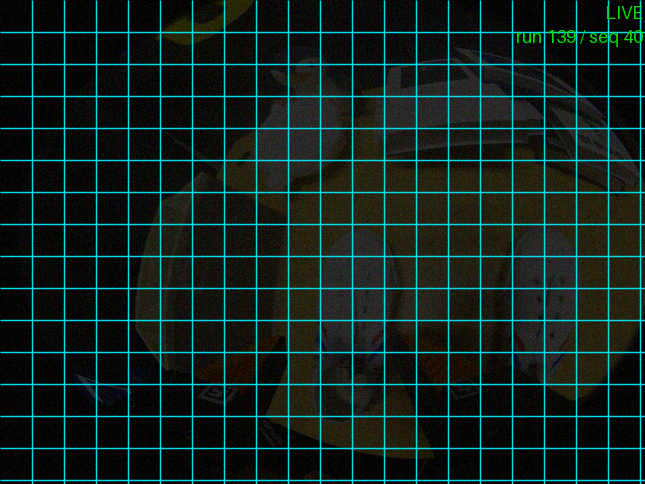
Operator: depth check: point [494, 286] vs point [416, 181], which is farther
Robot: Point [416, 181] is more distant.
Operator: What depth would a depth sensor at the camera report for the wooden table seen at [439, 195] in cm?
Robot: 23.1 cm.
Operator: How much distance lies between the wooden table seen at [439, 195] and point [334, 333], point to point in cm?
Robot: Close to 21.3 cm.
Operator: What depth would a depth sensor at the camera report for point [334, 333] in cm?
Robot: I'd estimate 19.8 cm.
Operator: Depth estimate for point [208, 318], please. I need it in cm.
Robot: It's 21.3 cm away.
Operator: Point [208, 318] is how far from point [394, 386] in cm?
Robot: They're about 22.3 cm apart.
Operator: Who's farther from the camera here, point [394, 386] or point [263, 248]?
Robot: I think point [263, 248].
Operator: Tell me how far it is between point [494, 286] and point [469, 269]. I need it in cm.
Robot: They're about 3.5 cm apart.
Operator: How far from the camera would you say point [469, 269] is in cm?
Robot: About 18.7 cm from the camera.
